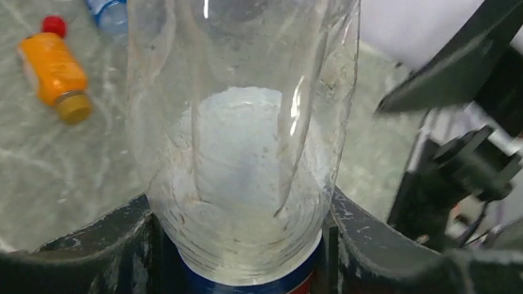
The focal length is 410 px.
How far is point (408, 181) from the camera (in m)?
0.613
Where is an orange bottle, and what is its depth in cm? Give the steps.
Pixel: (53, 70)
Endpoints: (38, 34), (75, 123)
Apparent size = sqrt((75 - 38)**2 + (123 - 34)**2) = 96 px
Physical size ~ 12.3 cm
Distance = focal length * physical size / apparent size = 410 * 12.3 / 96 = 52.5 cm
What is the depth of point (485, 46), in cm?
22.8
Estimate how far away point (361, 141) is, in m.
0.640
